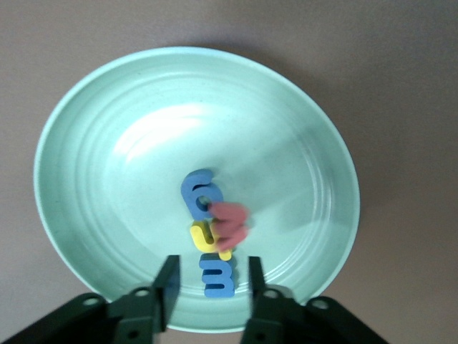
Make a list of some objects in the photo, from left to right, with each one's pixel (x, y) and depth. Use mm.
light green plate: [113, 158], 184 mm
blue foam letter: [198, 183], 179 mm
yellow foam letter: [205, 240], 195 mm
blue foam letter: [217, 274], 209 mm

